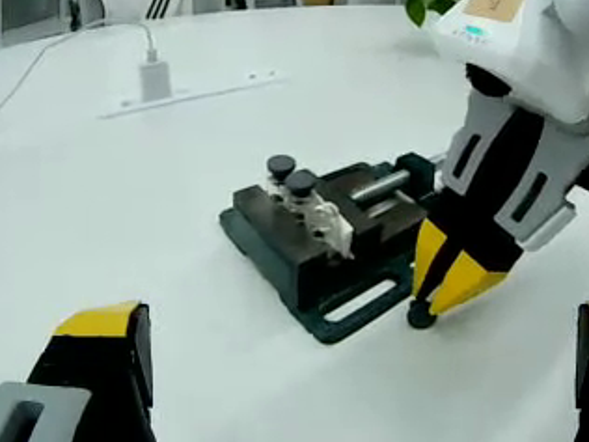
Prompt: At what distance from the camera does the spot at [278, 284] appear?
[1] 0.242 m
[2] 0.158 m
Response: [1]

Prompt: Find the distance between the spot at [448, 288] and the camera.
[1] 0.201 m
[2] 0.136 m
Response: [1]

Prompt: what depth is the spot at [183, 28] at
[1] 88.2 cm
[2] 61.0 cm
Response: [1]

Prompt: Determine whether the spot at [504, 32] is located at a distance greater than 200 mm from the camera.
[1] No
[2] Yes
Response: [1]

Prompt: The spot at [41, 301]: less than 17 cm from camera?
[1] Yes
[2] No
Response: [2]

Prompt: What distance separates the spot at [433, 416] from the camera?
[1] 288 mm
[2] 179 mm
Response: [2]

